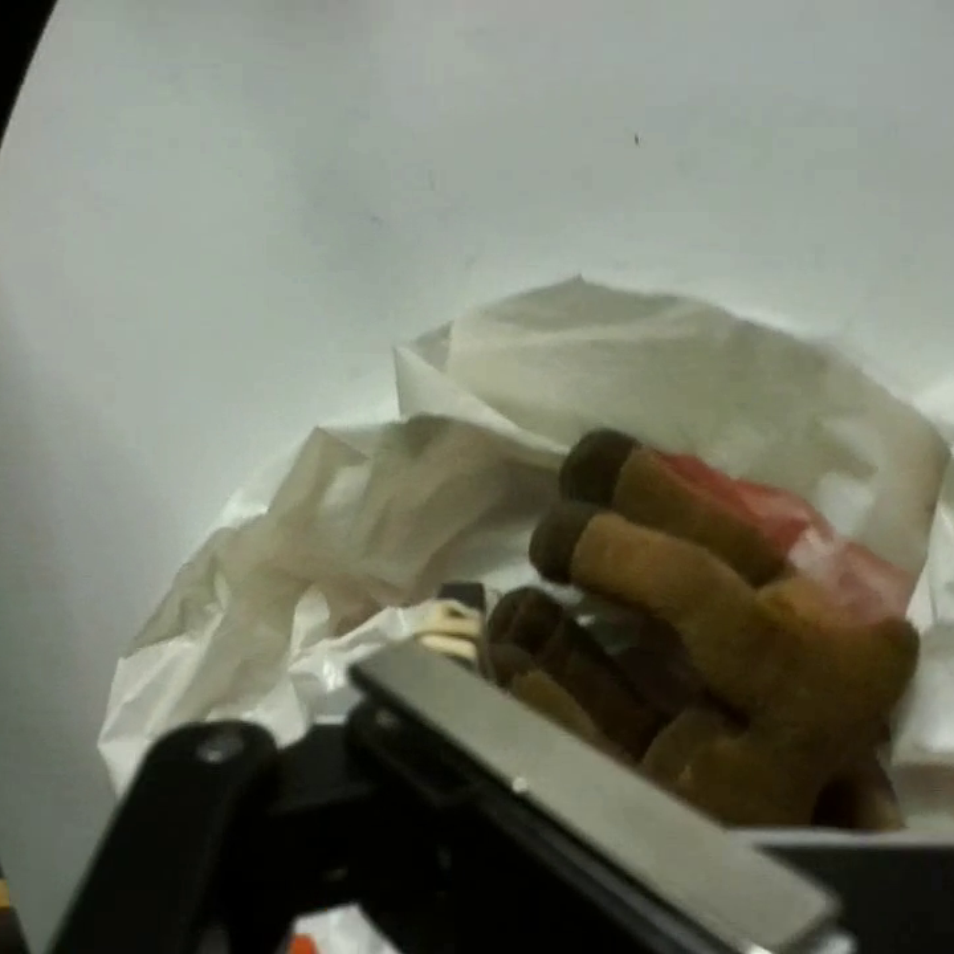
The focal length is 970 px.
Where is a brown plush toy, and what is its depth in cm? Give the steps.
Location: (751, 690)
Edge pixels: (532, 541), (876, 756)
Apparent span = sqrt((876 - 532)**2 + (756 - 541)**2) = 406 px
True span ~ 11.7 cm
Depth = focal length * true span / apparent span = 970 * 11.7 / 406 = 28.0 cm
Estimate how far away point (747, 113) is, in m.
0.30
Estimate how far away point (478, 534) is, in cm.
34.4
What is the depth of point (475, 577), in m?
0.35
